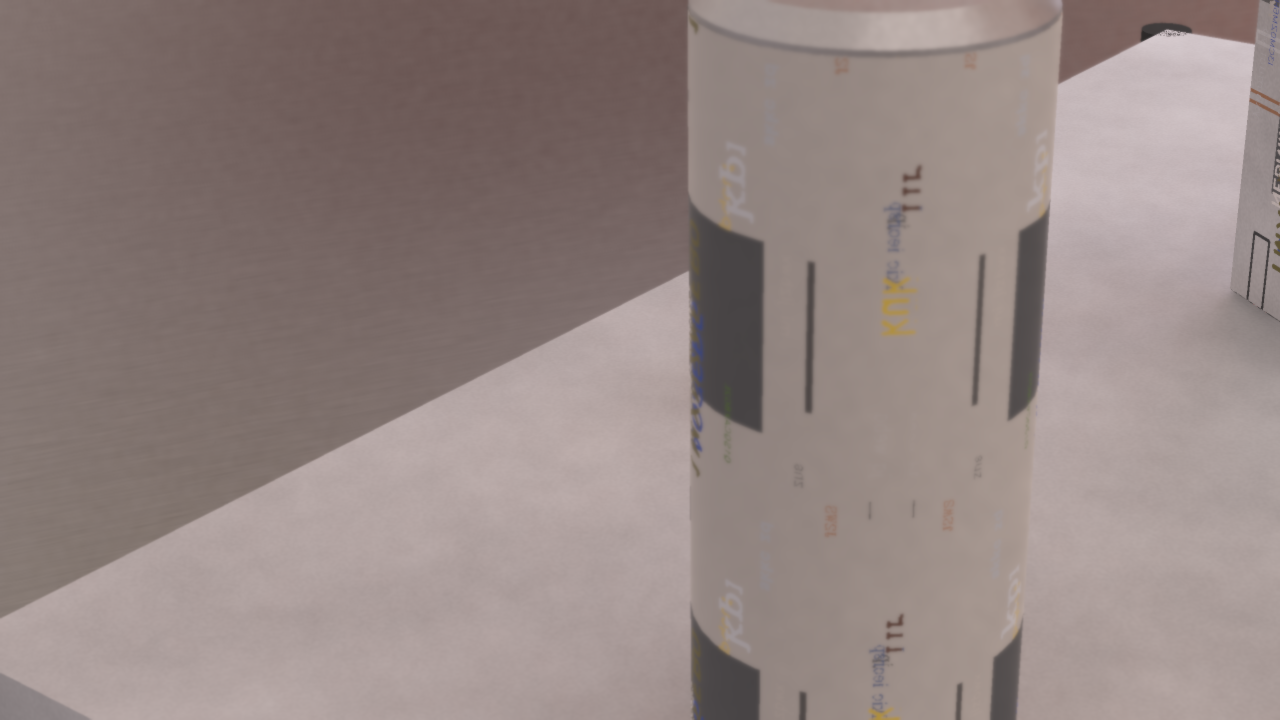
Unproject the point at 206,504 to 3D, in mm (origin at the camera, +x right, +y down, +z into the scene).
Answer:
(-311, 104, 1602)

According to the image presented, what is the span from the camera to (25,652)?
1.337 ft

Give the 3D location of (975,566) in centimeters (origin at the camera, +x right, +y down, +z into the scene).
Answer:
(5.0, 3.1, 33.2)

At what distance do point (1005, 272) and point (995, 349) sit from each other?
0.01 m

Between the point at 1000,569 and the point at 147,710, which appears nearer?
the point at 1000,569

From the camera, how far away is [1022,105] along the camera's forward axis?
1.004 feet

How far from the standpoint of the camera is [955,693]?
1.114ft

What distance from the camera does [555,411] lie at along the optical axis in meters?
0.50

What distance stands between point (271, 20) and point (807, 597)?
253.7cm

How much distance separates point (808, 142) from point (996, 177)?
0.03m

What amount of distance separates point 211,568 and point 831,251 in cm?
17.7

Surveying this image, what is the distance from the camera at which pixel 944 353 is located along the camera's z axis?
314 mm

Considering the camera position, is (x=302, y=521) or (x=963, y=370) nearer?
(x=963, y=370)

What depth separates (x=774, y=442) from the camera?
1.061 ft

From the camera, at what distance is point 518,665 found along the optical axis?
0.40 meters

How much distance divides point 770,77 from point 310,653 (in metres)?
0.16

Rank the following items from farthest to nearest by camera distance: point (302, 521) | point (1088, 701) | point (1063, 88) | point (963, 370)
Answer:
point (1063, 88), point (302, 521), point (1088, 701), point (963, 370)

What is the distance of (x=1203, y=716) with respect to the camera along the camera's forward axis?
38.3cm

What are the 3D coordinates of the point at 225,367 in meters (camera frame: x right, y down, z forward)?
(-0.338, 0.006, 1.821)

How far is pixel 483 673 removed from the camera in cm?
39.9

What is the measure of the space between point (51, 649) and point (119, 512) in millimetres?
1215

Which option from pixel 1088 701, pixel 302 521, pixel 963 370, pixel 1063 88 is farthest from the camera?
pixel 1063 88

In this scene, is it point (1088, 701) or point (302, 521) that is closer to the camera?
point (1088, 701)
